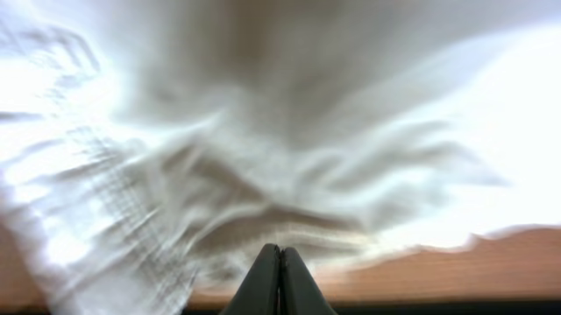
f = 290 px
Of the surface at <465, 239> and the surface at <488, 299>, the more distant from the viewpoint is the surface at <488, 299>.
Between the surface at <488, 299> and the surface at <13, 221>, the distance is 33 cm.
The depth of the surface at <13, 221> is 17 cm.
